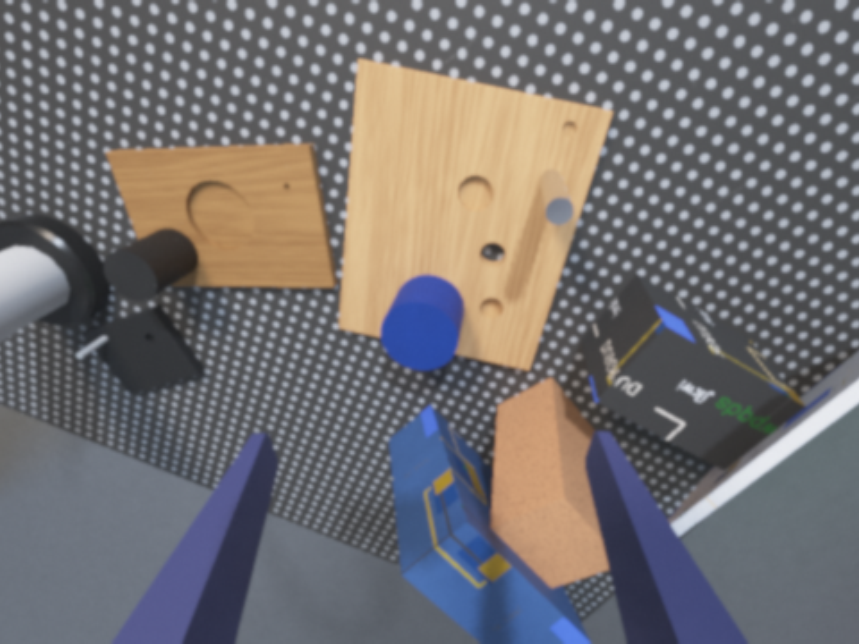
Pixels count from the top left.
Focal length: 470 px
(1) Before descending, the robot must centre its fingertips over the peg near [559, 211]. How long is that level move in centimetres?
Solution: 5
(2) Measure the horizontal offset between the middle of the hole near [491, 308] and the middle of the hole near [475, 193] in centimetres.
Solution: 8
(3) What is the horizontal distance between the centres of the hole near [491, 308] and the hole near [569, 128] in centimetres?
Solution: 13
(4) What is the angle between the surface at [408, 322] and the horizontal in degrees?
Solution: 0
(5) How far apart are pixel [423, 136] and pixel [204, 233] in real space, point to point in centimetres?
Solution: 18
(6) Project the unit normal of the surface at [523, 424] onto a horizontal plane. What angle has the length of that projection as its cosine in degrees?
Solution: 0
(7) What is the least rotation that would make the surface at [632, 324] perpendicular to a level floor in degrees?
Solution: 0
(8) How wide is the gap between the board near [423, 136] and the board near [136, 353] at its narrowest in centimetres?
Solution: 14
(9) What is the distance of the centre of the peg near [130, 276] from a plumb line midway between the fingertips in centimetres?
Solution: 23
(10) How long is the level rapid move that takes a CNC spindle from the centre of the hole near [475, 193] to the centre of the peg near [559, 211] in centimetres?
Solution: 5
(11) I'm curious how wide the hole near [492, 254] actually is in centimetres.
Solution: 2
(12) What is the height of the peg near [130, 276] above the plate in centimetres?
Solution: 5
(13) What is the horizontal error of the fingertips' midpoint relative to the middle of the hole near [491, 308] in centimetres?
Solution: 6
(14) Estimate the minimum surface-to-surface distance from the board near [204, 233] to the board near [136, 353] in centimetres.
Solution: 2
